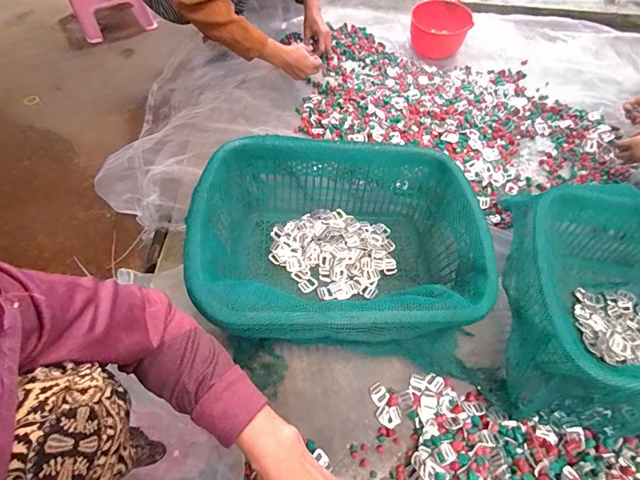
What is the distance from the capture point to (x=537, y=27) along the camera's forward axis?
1.303 m

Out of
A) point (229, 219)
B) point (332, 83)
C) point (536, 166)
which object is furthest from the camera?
point (332, 83)

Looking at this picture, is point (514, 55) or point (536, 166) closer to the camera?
point (536, 166)

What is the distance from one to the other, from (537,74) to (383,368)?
1.102 meters

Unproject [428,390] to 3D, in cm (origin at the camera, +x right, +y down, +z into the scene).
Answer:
(18.3, 25.3, 60.6)

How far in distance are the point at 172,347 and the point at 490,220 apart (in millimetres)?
687

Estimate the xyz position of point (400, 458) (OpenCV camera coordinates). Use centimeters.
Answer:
(12.6, 33.8, 56.0)

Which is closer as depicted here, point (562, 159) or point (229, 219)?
point (229, 219)

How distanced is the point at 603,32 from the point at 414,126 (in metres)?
0.909

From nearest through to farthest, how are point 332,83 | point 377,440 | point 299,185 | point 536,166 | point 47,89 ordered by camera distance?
1. point 377,440
2. point 299,185
3. point 536,166
4. point 332,83
5. point 47,89

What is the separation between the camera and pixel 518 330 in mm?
548

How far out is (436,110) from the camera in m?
0.921

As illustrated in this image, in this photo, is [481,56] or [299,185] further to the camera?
[481,56]

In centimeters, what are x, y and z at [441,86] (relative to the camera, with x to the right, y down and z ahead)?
(33.6, -42.3, 99.2)

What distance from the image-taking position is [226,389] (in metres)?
0.351

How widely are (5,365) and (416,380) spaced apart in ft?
1.858

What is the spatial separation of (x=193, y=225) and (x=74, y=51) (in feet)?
3.993

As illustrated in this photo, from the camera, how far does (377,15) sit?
4.155 ft

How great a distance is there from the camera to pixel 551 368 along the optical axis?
51.1cm

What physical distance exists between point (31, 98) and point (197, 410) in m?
1.238

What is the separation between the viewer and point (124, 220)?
0.954 m

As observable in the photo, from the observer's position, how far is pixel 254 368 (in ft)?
1.966

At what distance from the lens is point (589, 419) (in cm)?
56.7
